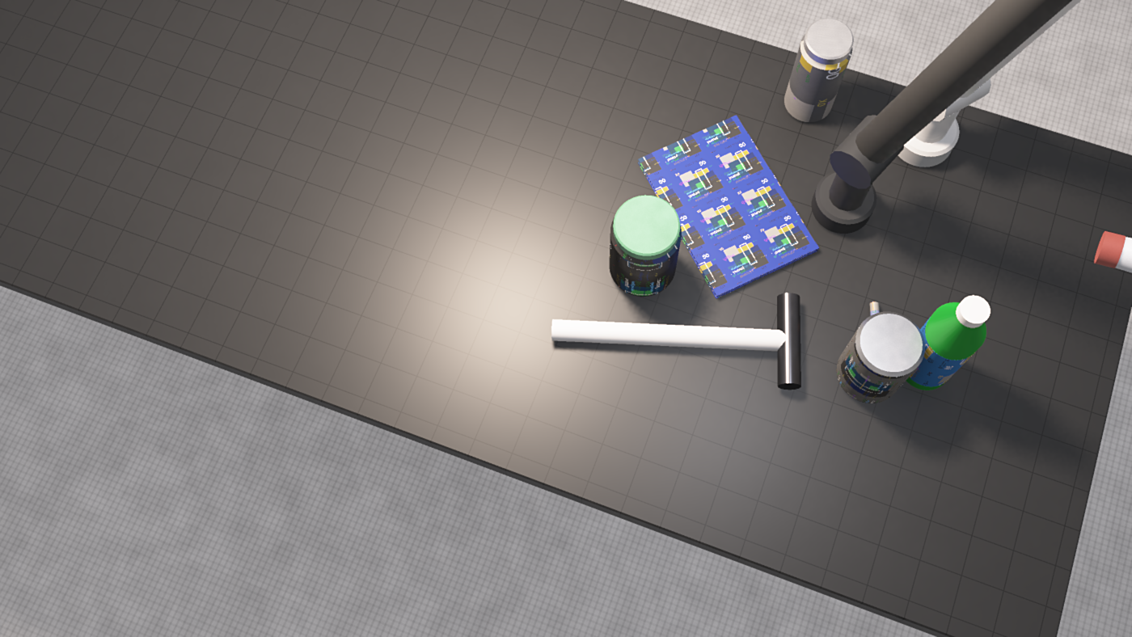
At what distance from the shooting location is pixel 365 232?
1.396 meters

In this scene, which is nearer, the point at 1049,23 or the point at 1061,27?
the point at 1049,23

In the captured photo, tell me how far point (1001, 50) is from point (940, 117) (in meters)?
0.334

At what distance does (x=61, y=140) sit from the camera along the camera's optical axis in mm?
1450

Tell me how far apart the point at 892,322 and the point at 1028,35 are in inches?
14.61

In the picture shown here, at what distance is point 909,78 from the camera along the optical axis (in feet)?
8.136

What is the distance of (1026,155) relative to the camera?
1.412 m

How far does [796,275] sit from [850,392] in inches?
6.25

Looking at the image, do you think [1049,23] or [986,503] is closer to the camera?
[1049,23]

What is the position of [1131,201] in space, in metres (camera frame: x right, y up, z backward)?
(0.690, 0.142, -1.388)

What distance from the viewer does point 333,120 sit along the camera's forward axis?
1.451 metres

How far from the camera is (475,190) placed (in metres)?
1.413

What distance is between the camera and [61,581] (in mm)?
2142

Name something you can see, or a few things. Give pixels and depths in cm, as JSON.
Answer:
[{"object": "can", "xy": [880, 356], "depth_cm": 121.1}, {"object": "jar", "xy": [818, 69], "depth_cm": 132.0}]

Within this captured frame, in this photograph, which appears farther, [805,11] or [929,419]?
[805,11]

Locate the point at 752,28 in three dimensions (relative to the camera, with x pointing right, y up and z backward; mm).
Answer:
(415, 645, -2532)

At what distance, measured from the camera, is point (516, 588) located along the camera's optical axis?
2.119 meters

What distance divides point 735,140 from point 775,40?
119.7 centimetres
